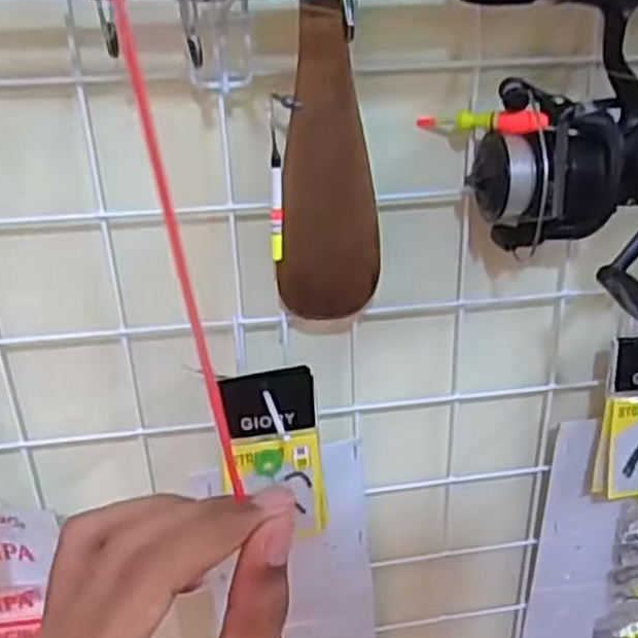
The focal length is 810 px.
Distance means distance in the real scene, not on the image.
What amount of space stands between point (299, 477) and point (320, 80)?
199 mm

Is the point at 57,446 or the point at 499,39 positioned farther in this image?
the point at 57,446

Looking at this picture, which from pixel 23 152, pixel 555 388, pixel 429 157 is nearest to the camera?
pixel 23 152

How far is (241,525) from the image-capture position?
0.24m

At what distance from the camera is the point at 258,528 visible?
0.24 meters

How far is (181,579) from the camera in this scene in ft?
0.75

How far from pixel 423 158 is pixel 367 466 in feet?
0.59

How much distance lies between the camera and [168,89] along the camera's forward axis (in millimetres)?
376

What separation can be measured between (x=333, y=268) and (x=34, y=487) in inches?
8.19

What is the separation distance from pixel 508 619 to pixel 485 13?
1.341 feet

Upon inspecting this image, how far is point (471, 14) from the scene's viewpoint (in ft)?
1.23

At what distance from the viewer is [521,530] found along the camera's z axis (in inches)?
20.22

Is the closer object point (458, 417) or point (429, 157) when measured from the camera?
point (429, 157)

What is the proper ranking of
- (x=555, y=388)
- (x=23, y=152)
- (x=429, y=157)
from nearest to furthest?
(x=23, y=152) < (x=429, y=157) < (x=555, y=388)

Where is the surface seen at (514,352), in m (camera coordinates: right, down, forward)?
(0.113, 0.019, 0.460)

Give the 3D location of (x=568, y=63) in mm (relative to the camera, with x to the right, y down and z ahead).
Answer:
(121, -123, 396)

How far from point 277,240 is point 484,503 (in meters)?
0.23

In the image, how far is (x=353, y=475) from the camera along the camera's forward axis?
18.23 inches

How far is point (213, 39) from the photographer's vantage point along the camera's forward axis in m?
0.36

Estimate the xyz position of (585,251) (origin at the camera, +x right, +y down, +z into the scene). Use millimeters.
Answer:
(145, -37, 435)

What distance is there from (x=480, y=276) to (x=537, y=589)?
0.23m

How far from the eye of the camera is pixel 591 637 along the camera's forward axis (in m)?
0.54

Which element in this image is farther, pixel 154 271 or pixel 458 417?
pixel 458 417
